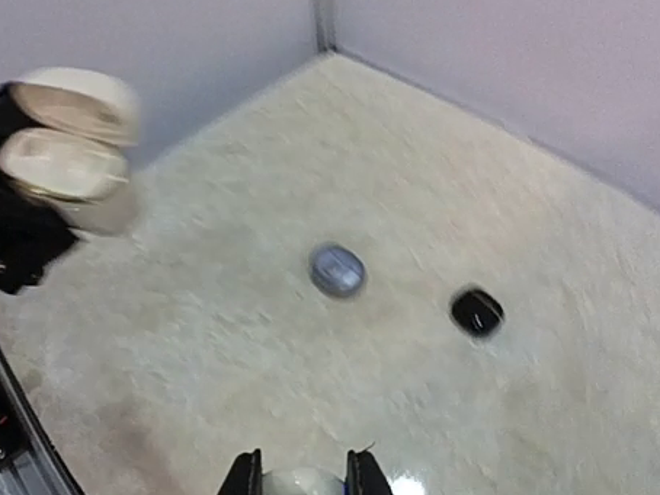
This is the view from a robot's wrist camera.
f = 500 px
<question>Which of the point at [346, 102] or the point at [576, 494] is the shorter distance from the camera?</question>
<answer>Between the point at [576, 494] and the point at [346, 102], the nearer to the camera turns out to be the point at [576, 494].</answer>
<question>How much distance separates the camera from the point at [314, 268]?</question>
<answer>In this image, the depth of the point at [314, 268] is roughly 20.9 inches.</answer>
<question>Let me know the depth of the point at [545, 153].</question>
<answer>The image puts the point at [545, 153] at a depth of 25.9 inches.</answer>
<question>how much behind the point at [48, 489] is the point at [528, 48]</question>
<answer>The range offset of the point at [528, 48] beyond the point at [48, 489] is 7.9 inches.</answer>
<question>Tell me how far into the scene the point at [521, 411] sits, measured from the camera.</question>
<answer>From the lens, the point at [521, 411] is about 17.2 inches away.</answer>
